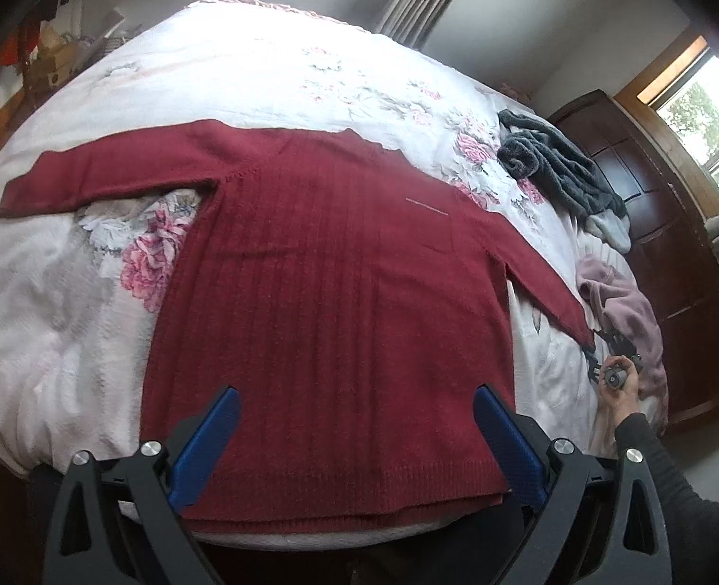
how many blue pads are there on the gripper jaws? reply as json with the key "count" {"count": 2}
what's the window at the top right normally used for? letting in light and air
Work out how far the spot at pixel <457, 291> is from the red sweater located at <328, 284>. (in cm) Roughly 19.6 centimeters
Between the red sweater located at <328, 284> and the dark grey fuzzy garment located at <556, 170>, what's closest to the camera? The red sweater
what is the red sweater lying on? a bed with a floral cover
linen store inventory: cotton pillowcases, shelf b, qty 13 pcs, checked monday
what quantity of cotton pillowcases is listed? 13 pcs
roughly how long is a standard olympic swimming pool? 50 metres
